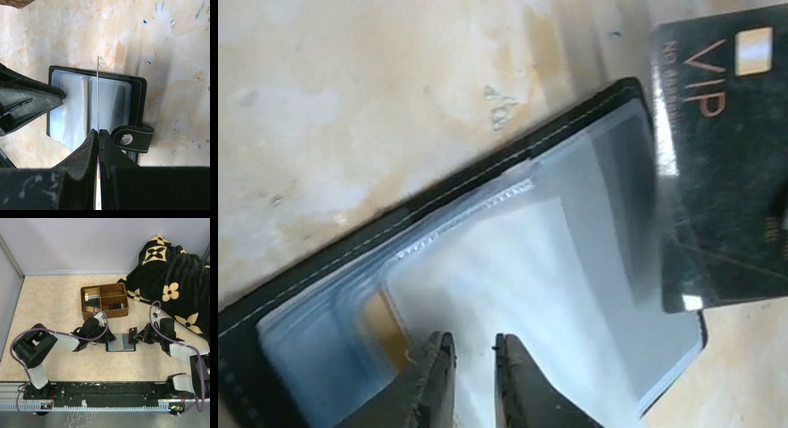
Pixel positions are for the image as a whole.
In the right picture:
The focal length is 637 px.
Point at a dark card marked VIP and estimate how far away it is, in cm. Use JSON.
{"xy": [755, 150], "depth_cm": 17.3}
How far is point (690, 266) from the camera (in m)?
0.19
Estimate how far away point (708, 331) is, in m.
0.24
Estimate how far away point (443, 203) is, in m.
0.16
